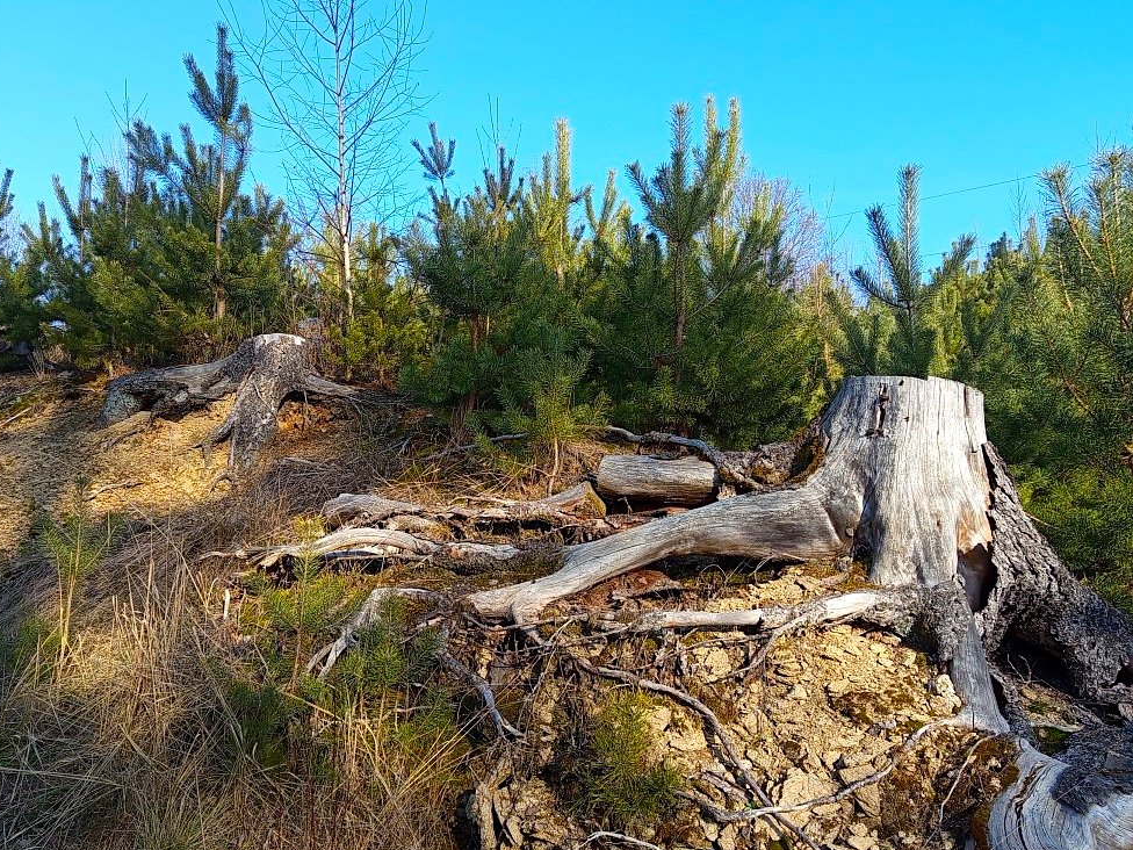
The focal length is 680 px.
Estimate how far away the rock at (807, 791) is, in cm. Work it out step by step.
Edge pixels: (778, 804), (836, 804)
Actual span: about 18.5 cm
Span in the image = 836 - 778 = 58 px
Depth = focal length * actual span / span in the image = 680 * 18.5 / 58 = 216.9 cm
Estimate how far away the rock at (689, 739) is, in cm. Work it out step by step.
Edge pixels: (666, 741), (706, 740)
Actual span: about 13.7 cm
Span in the image = sqrt((706 - 666)^2 + (741 - 740)^2) = 40 px
Depth = focal length * actual span / span in the image = 680 * 13.7 / 40 = 232.9 cm
